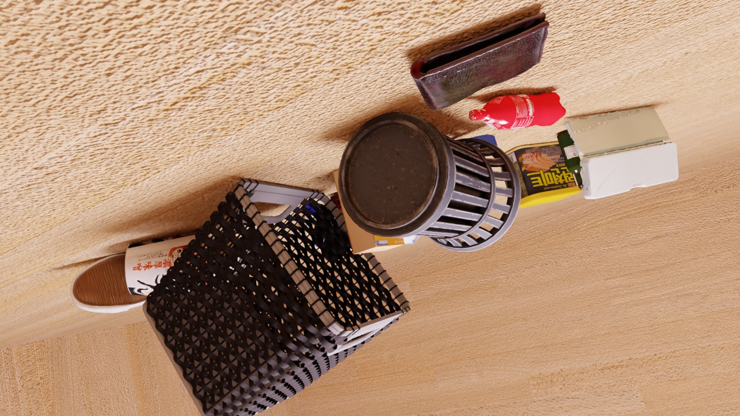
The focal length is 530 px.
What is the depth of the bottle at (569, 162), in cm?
91.5
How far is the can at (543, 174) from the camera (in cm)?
98.4
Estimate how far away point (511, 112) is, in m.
0.626
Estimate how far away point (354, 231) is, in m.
0.780
